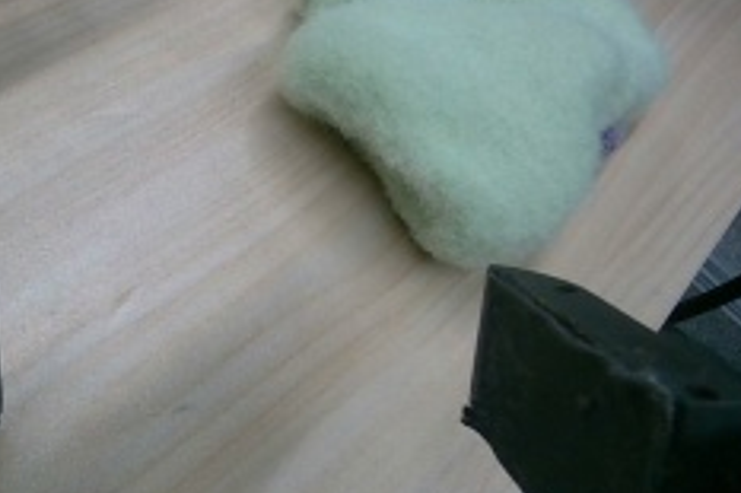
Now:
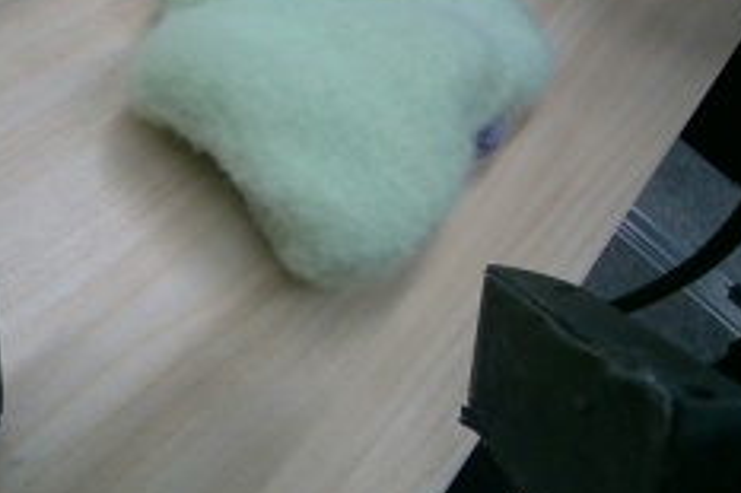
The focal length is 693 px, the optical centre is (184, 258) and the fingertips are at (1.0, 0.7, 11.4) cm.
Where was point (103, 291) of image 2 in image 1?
[256, 261]
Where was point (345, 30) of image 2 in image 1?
[483, 31]
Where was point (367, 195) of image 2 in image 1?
[509, 183]
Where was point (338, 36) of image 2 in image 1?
[478, 37]
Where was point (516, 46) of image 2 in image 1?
[637, 53]
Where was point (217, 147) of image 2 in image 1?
[371, 133]
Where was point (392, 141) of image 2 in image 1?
[532, 135]
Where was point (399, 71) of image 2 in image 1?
[536, 71]
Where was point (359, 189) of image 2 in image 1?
[503, 177]
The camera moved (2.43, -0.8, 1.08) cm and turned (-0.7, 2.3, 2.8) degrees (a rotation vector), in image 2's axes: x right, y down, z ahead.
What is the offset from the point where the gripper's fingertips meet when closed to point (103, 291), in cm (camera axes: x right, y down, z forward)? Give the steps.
Match in image 1: (256, 261)
Lens distortion: small
With the camera's turn undone = (256, 261) rotated by (0.7, -2.3, -2.8) degrees = (228, 250)
Shift in x = 228 - 103 = 125 px
Pixels from centre = 228 - 184 = 44 px
Depth = (focal length × move right - pixels from centre × move ahead) / shift = (693 × 2.43 - 44 × 1.08) / 125 = (1683.99 - 47.52) / 125 = 1636.47 / 125 = 13.1 cm
Right of the camera = (x - centre x) × depth / focal length = (103 - 184) × 13.1 / 693 = -1.5 cm
Down from the camera = (y - centre y) × depth / focal length = (291 - 258) × 13.1 / 693 = 0.6 cm
From the fingertips = (right, down, depth) - fingertips = (-1.5, 0.6, 13.1) - (1.0, 0.7, 11.4) = (-2.5, -0.1, 1.7) cm
Would closing now pinch that exact spot? no
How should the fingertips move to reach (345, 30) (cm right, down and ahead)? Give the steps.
Match in image 1: (483, 31)
Lens distortion: small
With the camera's turn undone = (483, 31) rotated by (0.7, -2.3, -2.8) degrees = (440, 12)
Shift in x = 440 - 345 = 95 px
Pixels from centre = 440 - 184 = 256 px
Depth = (focal length × move right - pixels from centre × move ahead) / shift = (693 × 2.43 - 256 × 1.08) / 95 = (1683.99 - 276.48) / 95 = 1407.51 / 95 = 14.8 cm
Right of the camera = (x - centre x) × depth / focal length = (345 - 184) × 14.8 / 693 = 3.4 cm
Down from the camera = (y - centre y) × depth / focal length = (30 - 258) × 14.8 / 693 = -4.9 cm
From the fingertips = (right, down, depth) - fingertips = (3.4, -4.9, 14.8) - (1.0, 0.7, 11.4) = (2.4, -5.6, 3.4) cm
Would closing now pinch that exact spot? no
